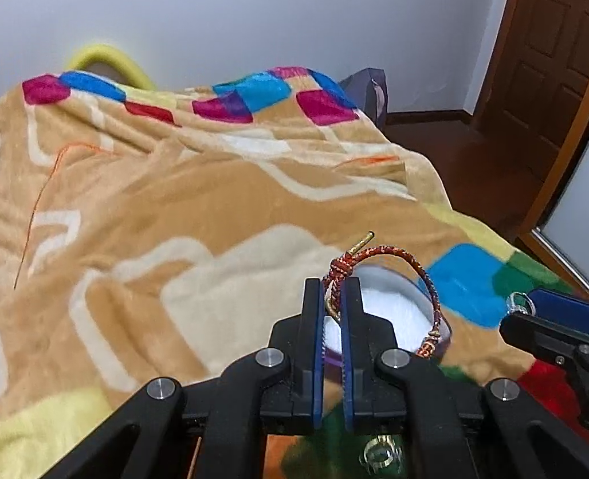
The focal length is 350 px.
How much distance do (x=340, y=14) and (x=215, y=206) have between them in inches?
54.44

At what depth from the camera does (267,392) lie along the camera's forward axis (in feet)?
0.256

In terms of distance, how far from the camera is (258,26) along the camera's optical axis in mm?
1235

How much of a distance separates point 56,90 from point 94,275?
0.416 meters

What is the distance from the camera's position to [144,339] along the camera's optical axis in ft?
0.815

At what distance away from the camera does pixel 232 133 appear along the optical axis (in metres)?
0.644

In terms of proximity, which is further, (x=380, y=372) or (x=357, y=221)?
(x=357, y=221)

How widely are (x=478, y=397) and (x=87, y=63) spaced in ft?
4.726

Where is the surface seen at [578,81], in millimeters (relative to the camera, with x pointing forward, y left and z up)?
(1190, -1402, 757)

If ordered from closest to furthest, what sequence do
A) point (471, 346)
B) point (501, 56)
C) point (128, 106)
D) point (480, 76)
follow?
point (471, 346) → point (128, 106) → point (501, 56) → point (480, 76)

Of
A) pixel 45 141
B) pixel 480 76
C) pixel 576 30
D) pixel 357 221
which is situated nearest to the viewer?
pixel 357 221

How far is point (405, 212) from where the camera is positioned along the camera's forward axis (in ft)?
1.286

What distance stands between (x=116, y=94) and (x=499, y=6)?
2.061 m

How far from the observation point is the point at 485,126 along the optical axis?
1.906m

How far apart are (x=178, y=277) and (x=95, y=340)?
0.095 meters

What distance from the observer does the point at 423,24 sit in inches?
58.15

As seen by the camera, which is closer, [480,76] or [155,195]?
[155,195]

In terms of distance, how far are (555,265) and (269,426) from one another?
54.98 inches

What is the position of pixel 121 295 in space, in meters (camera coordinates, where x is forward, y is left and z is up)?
(0.267, 0.144, -0.050)

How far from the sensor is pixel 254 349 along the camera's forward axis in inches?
10.17

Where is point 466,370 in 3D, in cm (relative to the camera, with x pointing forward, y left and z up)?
(23.3, -12.7, -10.4)

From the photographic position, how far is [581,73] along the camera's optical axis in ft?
3.817

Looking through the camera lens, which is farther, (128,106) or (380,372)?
(128,106)
